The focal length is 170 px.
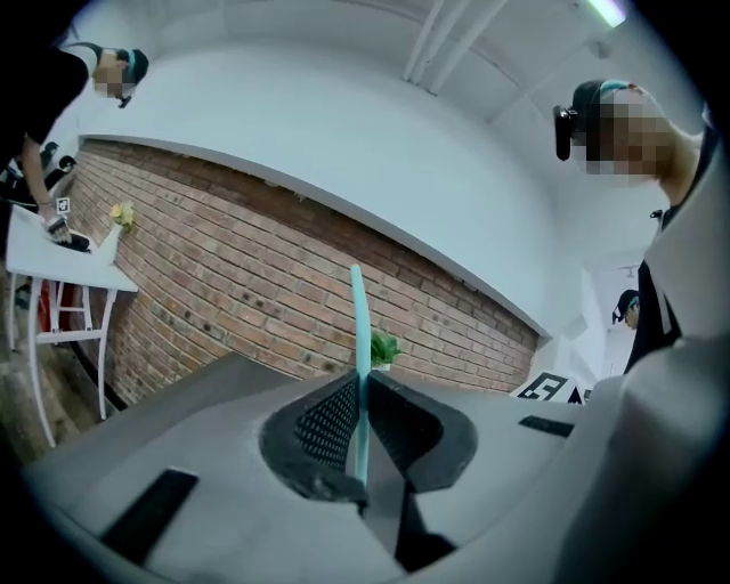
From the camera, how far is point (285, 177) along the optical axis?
562 mm

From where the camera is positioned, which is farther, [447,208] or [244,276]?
[447,208]

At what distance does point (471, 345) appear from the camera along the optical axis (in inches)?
33.26

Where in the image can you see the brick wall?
[227, 285]

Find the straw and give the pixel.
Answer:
(358, 341)

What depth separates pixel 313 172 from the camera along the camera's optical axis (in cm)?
56.7

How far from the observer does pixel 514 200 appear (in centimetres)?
88.2

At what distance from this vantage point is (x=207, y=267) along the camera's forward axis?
0.56m

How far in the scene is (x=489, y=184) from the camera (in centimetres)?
81.5

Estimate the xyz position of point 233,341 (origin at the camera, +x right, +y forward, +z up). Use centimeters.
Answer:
(-51.4, 56.1, -20.8)

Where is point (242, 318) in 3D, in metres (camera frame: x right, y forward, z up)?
(-0.476, 0.582, -0.118)

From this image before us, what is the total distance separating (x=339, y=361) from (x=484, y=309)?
0.86 meters

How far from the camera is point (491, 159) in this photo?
864 mm

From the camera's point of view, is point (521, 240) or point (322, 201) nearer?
point (322, 201)

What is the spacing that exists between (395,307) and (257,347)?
0.59 metres

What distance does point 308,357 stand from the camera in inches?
24.90

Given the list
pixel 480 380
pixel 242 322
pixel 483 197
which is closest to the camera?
pixel 242 322

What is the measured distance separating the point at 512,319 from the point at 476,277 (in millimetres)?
621

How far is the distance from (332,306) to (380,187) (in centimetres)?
51.5
